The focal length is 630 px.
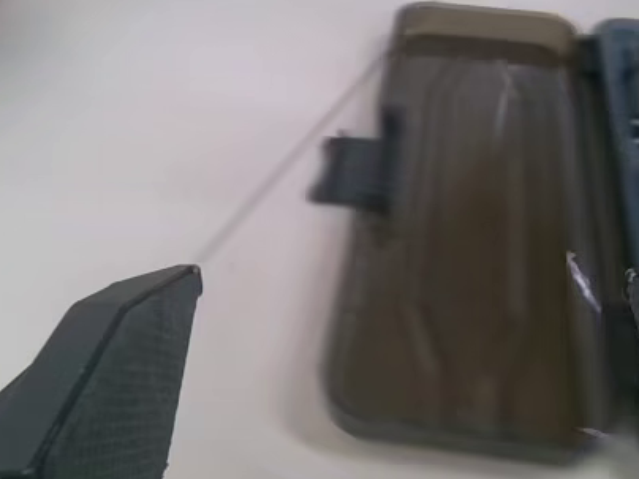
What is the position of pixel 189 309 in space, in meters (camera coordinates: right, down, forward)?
(-0.020, 0.011, 0.099)

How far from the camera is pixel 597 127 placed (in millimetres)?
229

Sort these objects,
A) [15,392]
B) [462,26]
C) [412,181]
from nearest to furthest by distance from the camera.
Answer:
1. [15,392]
2. [412,181]
3. [462,26]

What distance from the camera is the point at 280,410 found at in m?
0.170

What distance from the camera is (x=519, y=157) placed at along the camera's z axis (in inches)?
8.69

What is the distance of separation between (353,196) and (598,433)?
0.345 ft

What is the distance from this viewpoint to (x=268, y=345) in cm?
18.3

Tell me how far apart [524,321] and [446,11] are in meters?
0.163

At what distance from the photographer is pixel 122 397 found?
7.3 cm

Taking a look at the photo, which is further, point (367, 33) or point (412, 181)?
point (367, 33)

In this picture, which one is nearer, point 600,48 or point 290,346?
point 290,346

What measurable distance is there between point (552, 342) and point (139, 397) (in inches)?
5.11

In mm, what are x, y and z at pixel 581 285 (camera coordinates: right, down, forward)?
(79, 14, 184)

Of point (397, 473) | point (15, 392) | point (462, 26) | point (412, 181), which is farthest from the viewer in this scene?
point (462, 26)

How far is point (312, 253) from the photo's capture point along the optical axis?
204 mm

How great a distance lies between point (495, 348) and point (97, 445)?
0.417 feet

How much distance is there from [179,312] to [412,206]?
127 millimetres

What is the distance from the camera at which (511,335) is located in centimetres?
17.3

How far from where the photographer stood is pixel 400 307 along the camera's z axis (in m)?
0.182

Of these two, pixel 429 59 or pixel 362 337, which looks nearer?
pixel 362 337

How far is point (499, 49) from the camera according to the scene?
262 mm

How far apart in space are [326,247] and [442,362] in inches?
2.25

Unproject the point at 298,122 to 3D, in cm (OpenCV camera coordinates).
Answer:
(-0.8, -4.6, 24.7)
